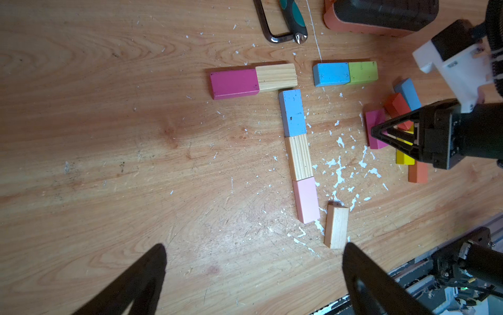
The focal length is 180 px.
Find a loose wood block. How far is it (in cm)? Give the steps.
Pixel: (336, 227)
Opposite edges: (325, 224), (347, 226)
Size in the image = sqrt((347 - 325)^2 + (226 - 224)^2) = 22 px
Real size ≈ 3.3 cm
Distance from the camera = focal length * real size / size in the image = 180 * 3.3 / 22 = 27.0 cm
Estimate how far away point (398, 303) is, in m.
0.060
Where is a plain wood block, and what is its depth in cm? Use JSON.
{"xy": [276, 77], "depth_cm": 24.2}
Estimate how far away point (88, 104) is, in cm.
18.8
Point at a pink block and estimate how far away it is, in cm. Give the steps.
Pixel: (306, 199)
Opposite edges: (303, 179), (309, 222)
Size in the image = sqrt((309 - 303)^2 + (222 - 179)^2) = 43 px
Real size ≈ 6.0 cm
Distance from the camera = focal length * real size / size in the image = 180 * 6.0 / 43 = 25.1 cm
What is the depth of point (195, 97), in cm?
22.2
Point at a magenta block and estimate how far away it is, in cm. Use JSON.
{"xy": [234, 83], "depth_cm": 22.2}
